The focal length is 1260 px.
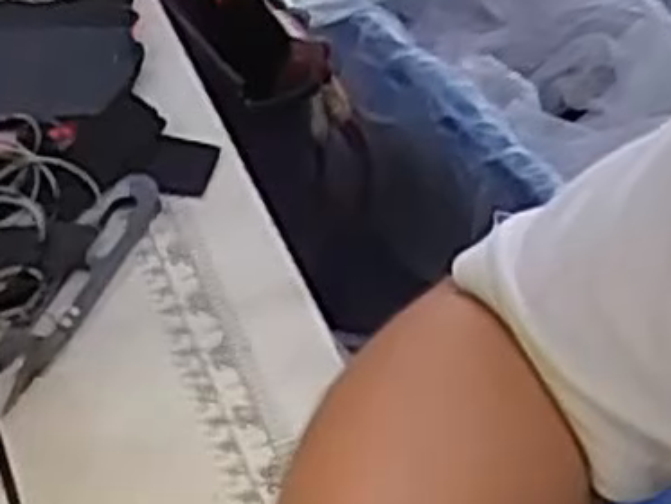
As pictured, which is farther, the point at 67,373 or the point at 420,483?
the point at 67,373

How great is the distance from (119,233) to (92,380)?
0.220 feet

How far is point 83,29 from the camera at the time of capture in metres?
0.525

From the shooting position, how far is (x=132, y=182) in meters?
0.470

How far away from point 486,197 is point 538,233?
1.292 feet

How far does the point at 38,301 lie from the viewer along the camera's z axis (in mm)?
451

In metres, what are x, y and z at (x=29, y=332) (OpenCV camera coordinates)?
(-0.110, 0.029, 0.446)

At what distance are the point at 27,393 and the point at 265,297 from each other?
3.50 inches

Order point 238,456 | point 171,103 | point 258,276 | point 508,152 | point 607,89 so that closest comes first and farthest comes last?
point 238,456 → point 258,276 → point 171,103 → point 508,152 → point 607,89

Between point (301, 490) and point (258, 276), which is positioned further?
point (258, 276)

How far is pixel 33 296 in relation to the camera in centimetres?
45.2

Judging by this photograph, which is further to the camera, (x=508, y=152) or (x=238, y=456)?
(x=508, y=152)

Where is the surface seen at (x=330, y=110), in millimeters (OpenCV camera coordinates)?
(-3, -73, 651)

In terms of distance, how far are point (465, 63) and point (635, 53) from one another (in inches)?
3.99

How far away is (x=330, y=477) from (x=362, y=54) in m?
0.515

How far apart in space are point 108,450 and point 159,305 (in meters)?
0.062

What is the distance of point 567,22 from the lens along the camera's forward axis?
2.624 ft

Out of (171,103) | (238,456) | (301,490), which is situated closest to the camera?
(301,490)

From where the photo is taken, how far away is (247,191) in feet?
1.549

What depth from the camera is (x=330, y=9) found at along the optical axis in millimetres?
714

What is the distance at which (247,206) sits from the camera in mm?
469

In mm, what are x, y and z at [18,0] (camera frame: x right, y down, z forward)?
(-140, -111, 545)

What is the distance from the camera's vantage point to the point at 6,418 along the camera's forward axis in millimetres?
425
